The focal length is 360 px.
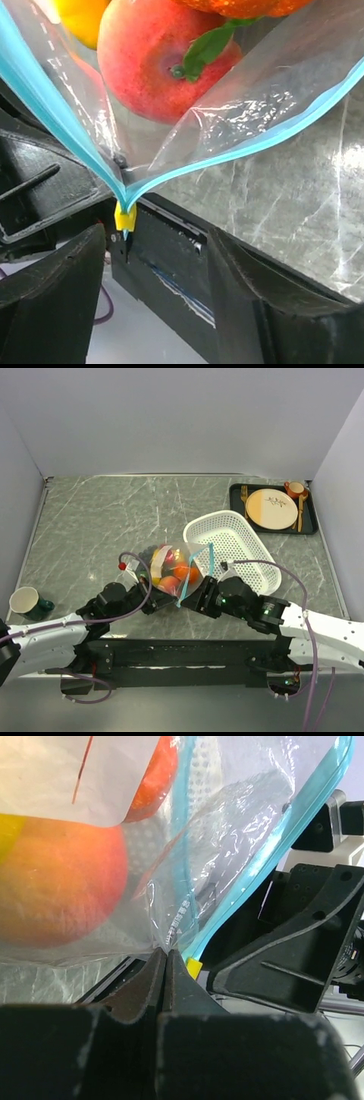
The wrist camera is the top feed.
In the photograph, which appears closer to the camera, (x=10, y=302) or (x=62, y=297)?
(x=10, y=302)

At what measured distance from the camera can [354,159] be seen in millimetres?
204

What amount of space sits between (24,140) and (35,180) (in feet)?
0.068

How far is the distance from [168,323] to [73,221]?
16.1 cm

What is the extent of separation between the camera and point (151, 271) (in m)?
0.400

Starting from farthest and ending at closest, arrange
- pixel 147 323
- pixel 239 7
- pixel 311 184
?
1. pixel 147 323
2. pixel 311 184
3. pixel 239 7

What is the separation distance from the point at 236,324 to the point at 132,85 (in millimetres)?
111

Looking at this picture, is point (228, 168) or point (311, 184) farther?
point (228, 168)

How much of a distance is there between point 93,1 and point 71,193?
0.094 meters

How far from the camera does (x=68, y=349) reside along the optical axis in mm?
94

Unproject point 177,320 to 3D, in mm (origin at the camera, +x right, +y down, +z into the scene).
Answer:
(-5, 147, 374)

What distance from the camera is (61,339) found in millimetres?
89

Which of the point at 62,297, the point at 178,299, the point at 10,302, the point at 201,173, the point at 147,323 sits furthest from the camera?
the point at 147,323

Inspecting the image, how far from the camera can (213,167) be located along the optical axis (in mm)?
296

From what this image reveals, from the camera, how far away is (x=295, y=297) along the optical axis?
0.252 feet

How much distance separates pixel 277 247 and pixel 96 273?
16.4 centimetres

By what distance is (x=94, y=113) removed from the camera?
166 millimetres

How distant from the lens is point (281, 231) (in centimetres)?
25.3

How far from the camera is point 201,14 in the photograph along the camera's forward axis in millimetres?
138

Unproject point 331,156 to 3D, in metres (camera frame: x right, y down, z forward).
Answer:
(0.088, -0.015, 0.214)

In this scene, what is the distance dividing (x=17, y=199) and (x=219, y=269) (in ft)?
0.438

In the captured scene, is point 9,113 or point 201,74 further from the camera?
point 9,113

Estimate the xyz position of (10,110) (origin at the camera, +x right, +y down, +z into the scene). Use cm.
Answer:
(-9.4, -3.9, 19.2)
